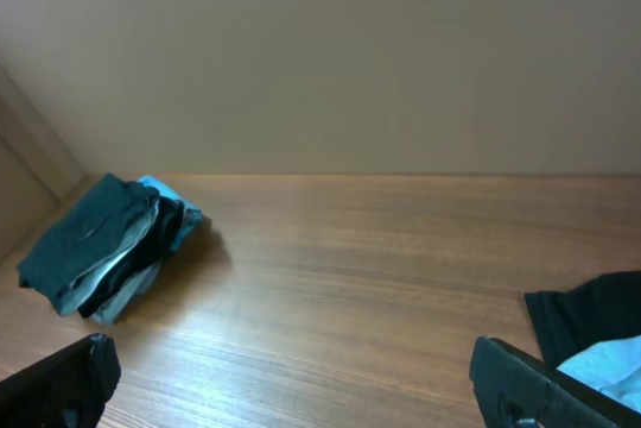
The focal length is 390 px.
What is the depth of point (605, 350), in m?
0.407
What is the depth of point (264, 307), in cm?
58.9
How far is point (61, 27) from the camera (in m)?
0.694
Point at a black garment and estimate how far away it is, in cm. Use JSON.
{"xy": [605, 310], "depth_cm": 43.7}
